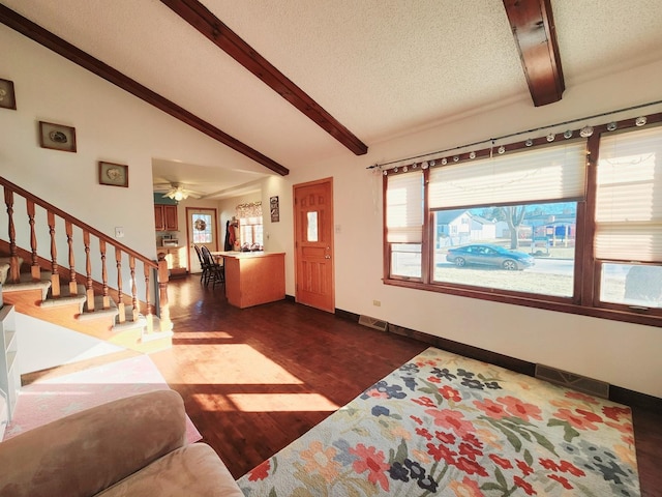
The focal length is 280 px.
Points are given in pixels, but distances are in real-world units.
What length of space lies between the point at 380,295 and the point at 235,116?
2981 mm

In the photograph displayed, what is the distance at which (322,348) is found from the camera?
304 centimetres

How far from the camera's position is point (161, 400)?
3.92ft

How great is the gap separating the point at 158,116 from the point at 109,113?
0.53 m

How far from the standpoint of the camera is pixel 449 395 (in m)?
2.17

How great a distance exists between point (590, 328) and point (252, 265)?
163 inches

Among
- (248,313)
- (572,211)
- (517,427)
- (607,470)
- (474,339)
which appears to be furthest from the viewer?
(248,313)

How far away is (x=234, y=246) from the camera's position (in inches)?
308

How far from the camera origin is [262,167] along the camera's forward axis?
15.4ft

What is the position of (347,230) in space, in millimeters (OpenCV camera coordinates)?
(227, -256, 3936)

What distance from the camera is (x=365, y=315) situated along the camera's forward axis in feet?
12.4

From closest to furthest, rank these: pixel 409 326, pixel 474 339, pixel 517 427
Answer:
pixel 517 427 → pixel 474 339 → pixel 409 326

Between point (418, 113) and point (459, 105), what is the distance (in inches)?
15.4

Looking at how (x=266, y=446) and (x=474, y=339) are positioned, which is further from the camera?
(x=474, y=339)

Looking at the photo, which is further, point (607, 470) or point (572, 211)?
point (572, 211)

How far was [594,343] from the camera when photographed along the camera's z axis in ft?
7.16

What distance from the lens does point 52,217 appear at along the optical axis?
2.44 metres

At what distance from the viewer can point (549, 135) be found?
2268 mm

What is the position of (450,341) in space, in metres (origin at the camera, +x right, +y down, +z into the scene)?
(1.27, 0.99, 2.96)

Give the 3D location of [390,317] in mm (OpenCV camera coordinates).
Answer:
(748, 865, 3496)

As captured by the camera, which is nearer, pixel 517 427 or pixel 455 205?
pixel 517 427

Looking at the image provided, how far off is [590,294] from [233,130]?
174 inches

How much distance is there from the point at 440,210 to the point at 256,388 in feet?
8.21
